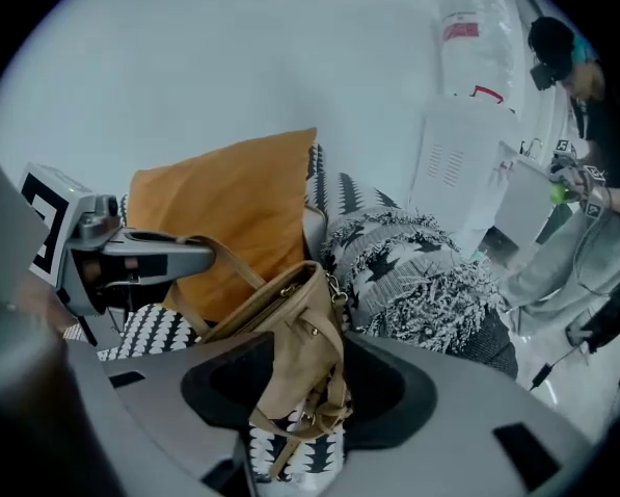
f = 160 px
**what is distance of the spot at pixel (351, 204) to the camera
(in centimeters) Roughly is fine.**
Somewhere near 28 cm.

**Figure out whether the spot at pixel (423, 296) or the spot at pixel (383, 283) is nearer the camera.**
the spot at pixel (423, 296)

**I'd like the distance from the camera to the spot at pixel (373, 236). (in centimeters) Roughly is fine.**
The spot at pixel (373, 236) sits about 21 cm away.

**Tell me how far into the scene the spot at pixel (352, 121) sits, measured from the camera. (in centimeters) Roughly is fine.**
About 46 cm.

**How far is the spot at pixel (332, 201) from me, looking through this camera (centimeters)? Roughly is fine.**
Maybe 31 cm.

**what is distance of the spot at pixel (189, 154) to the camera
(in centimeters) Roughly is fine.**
Around 42 cm.

